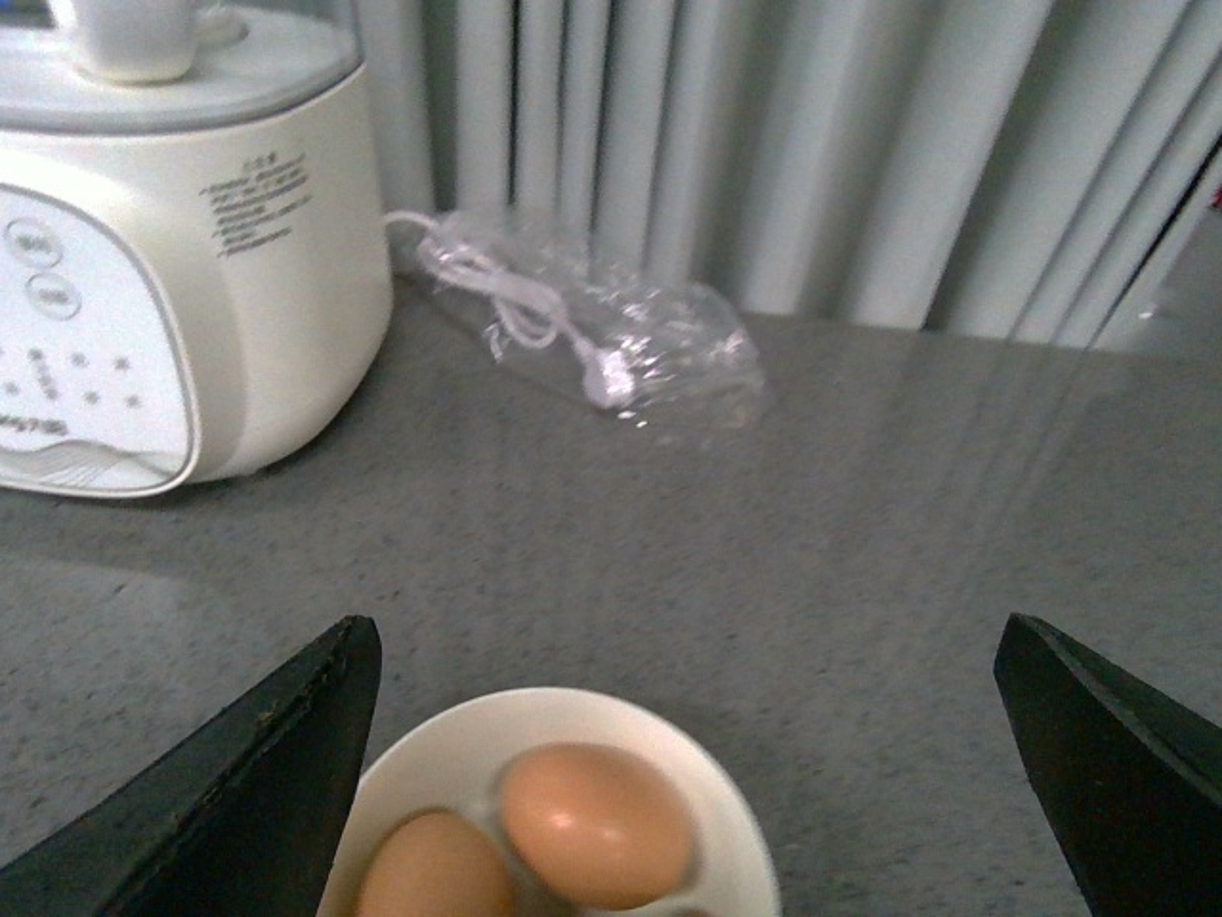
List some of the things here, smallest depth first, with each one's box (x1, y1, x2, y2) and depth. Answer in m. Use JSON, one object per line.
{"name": "brown egg", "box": [353, 810, 514, 917], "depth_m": 0.194}
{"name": "brown egg", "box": [500, 743, 693, 909], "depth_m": 0.210}
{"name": "white bowl", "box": [317, 688, 781, 917], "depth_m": 0.223}
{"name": "white kitchen appliance", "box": [0, 0, 391, 497], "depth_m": 0.269}
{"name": "clear plastic bag", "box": [388, 210, 766, 426], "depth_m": 0.461}
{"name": "white cable", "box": [384, 210, 634, 409], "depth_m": 0.474}
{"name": "white curtain", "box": [361, 0, 1222, 346], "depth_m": 0.519}

